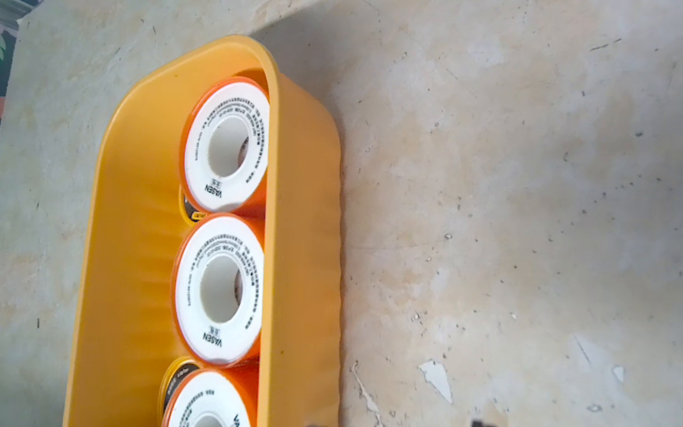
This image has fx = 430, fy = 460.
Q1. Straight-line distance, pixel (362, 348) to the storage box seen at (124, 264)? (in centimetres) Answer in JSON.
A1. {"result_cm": 16.8}

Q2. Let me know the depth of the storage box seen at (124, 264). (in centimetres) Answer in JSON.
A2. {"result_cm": 29.2}

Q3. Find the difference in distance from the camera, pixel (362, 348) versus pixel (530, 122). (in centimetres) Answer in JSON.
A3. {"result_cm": 3.6}

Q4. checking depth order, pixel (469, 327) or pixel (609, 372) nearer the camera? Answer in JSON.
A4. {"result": "pixel (609, 372)"}

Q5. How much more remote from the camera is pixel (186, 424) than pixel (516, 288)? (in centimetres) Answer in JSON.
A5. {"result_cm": 3.4}

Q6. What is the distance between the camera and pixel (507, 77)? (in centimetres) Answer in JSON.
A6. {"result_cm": 20.1}

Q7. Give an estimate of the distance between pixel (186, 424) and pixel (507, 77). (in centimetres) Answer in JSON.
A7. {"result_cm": 22.2}

